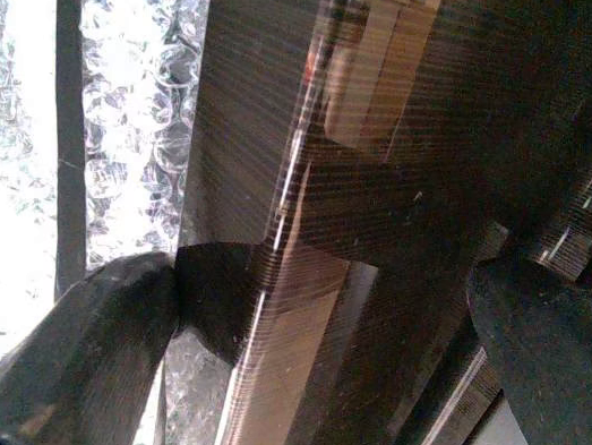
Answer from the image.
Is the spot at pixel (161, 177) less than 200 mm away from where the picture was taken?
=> Yes
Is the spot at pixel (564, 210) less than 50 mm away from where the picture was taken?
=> No
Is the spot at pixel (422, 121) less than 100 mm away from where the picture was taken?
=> Yes
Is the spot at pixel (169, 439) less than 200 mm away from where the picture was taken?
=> Yes
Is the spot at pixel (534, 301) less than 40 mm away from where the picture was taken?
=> No
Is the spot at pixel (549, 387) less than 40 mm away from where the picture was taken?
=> No
